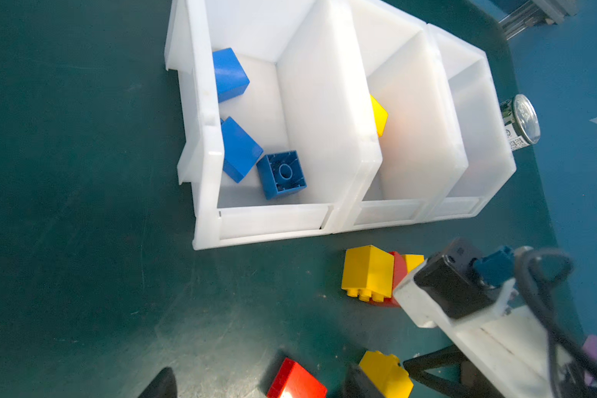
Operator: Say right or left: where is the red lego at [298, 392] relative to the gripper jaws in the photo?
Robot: right
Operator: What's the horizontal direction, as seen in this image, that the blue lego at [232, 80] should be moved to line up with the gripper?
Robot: right
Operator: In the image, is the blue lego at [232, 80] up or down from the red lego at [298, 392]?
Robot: up
